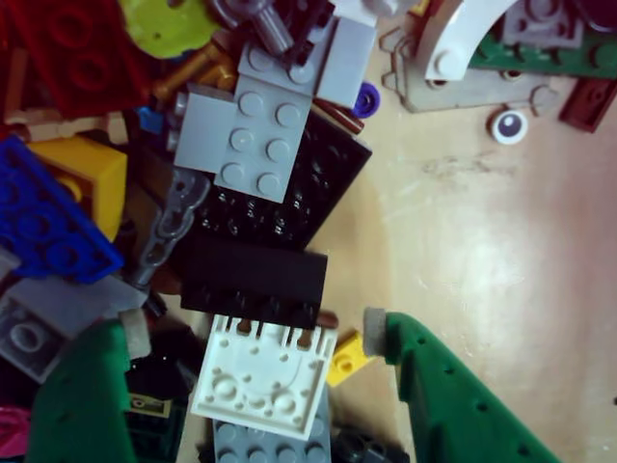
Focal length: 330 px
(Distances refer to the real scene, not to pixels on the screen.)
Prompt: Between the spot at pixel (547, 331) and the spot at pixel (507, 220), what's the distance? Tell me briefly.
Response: approx 6.7 centimeters

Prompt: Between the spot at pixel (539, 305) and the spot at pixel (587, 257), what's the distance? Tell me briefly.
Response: approx 3.1 centimeters

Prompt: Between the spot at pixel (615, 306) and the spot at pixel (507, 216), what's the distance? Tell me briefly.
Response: approx 8.0 centimeters

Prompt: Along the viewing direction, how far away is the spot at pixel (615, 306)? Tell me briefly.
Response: About 16.5 centimeters.

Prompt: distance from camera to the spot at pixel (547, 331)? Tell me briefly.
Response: Looks like 17.0 centimeters.

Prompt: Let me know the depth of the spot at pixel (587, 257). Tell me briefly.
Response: It's 15.6 centimeters away.

